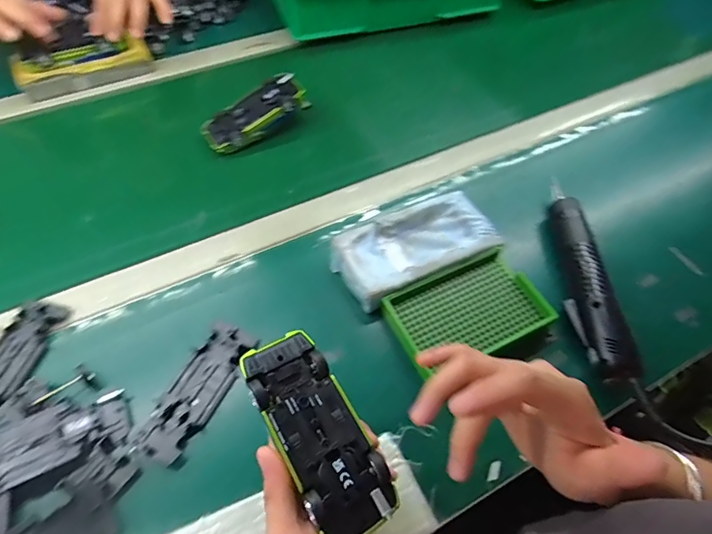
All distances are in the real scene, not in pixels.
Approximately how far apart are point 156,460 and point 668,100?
772 millimetres

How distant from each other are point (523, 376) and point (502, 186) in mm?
359

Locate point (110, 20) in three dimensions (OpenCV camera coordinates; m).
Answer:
(-0.318, -0.318, 0.583)

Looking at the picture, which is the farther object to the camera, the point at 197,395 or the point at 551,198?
the point at 551,198

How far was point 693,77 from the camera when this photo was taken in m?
0.735

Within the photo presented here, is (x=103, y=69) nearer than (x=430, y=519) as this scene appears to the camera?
No

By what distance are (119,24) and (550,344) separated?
2.121 ft

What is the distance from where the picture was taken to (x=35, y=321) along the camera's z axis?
1.369 ft

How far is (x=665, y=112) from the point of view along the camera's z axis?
2.190 feet

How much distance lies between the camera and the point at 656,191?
2.936ft

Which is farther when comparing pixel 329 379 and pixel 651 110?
pixel 651 110

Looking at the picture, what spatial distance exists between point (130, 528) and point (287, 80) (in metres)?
0.498

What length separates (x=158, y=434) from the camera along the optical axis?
1.210 ft

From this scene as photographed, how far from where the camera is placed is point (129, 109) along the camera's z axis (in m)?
0.700

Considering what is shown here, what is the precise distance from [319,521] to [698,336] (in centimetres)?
41.4

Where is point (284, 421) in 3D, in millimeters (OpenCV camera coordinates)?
(-45, 97, 283)

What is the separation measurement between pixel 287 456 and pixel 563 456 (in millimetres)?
156

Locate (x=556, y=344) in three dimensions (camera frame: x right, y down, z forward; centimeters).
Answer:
(19.0, 7.3, 42.5)

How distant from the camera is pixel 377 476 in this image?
278 mm

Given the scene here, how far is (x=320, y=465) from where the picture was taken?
273 mm

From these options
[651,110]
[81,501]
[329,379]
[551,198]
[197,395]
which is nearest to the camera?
[329,379]

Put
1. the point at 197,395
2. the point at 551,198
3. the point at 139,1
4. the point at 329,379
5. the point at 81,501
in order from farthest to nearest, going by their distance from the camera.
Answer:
the point at 139,1 > the point at 551,198 > the point at 197,395 > the point at 81,501 > the point at 329,379

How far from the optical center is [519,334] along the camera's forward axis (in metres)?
0.418
